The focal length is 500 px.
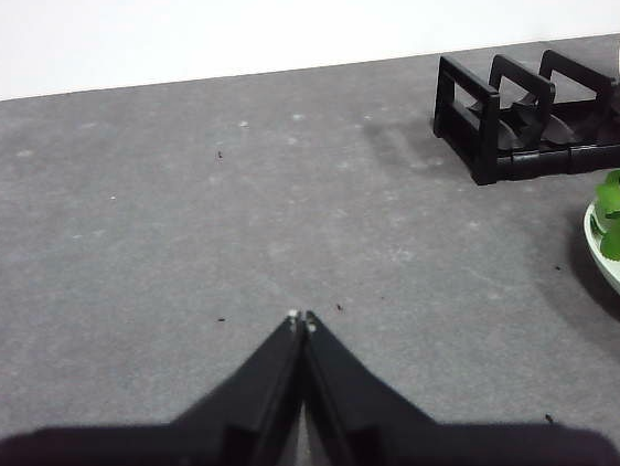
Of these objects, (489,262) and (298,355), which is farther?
(489,262)

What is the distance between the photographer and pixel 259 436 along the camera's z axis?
75mm

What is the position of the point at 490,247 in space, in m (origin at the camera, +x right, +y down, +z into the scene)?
(0.128, 0.011, 0.360)

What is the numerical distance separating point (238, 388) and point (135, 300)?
0.266 metres

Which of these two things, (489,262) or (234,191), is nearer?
(489,262)

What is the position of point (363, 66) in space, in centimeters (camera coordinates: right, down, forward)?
(8.0, -24.8, 74.6)

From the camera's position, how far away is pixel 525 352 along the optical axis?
0.919 feet

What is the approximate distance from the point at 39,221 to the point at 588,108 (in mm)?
547

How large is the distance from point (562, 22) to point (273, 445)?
2.994ft

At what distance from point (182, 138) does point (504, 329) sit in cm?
40.2

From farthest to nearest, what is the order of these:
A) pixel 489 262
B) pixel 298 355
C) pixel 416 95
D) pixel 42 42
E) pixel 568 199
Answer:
pixel 42 42 → pixel 416 95 → pixel 568 199 → pixel 489 262 → pixel 298 355

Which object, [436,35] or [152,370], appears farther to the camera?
[436,35]

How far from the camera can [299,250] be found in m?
0.372

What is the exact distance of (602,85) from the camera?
426 mm

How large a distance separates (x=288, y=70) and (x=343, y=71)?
0.293ft

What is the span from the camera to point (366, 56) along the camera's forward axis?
781 mm

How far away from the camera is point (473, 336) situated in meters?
0.292

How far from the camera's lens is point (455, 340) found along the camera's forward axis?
0.290 metres

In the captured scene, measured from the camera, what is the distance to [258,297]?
0.330 m

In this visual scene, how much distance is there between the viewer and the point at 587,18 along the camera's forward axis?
81.3 centimetres

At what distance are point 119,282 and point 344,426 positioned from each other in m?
0.307

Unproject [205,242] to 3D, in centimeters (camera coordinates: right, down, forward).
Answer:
(-8.1, 0.7, 38.7)

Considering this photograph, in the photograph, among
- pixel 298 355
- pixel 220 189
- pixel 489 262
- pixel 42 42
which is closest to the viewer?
pixel 298 355
